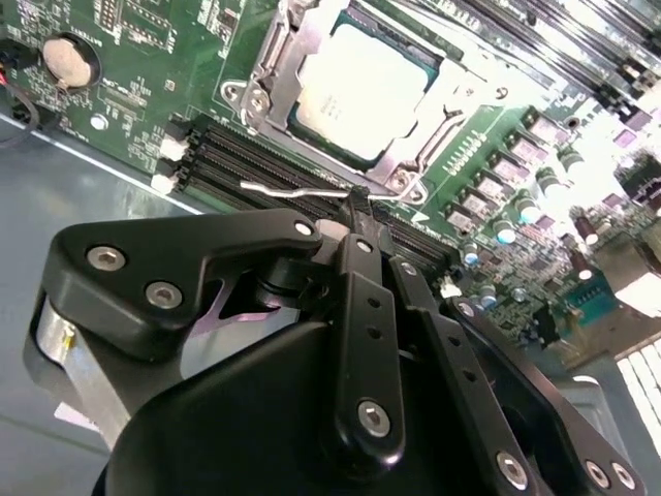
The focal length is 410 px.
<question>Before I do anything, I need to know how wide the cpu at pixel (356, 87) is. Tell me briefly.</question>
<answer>Somewhere near 4.8 centimeters.</answer>
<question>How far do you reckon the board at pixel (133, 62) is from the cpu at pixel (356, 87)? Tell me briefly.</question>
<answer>About 9.6 centimeters apart.</answer>
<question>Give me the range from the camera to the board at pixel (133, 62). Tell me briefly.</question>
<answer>Approximately 17.2 centimeters.</answer>
